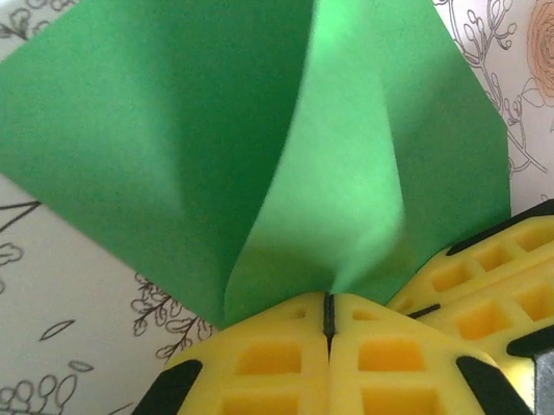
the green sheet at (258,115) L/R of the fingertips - Left
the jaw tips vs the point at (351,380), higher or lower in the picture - Higher
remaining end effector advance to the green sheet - 0.6 cm
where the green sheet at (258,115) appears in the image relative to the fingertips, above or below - Above
